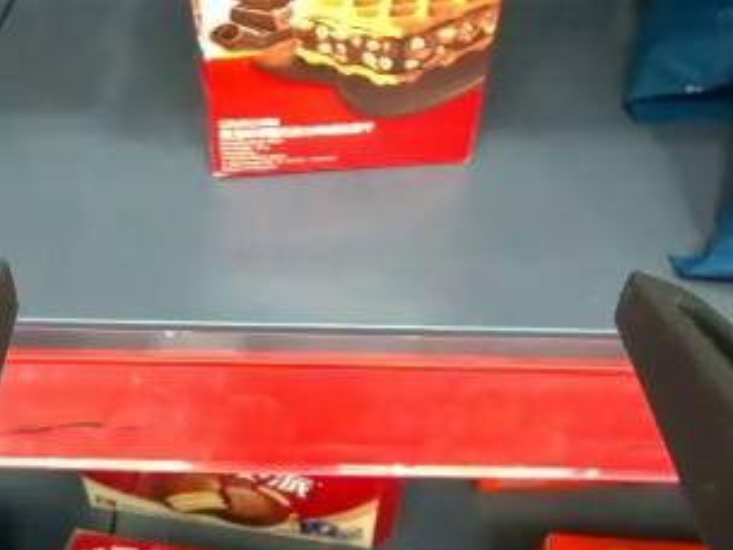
Distance (the point at x=560, y=66, the red-and-white cardboard wafer box near x=343, y=27): 143 mm.
Distance (the point at x=341, y=34, the point at x=671, y=182): 138 mm.
Distance (the point at x=437, y=454, the point at x=669, y=129): 174 mm.
Distance (the point at x=63, y=300, the point at x=620, y=502): 554 mm.
the point at x=63, y=300 distance from viewpoint: 245 mm.
camera depth of the red-and-white cardboard wafer box near x=343, y=27: 264 mm.
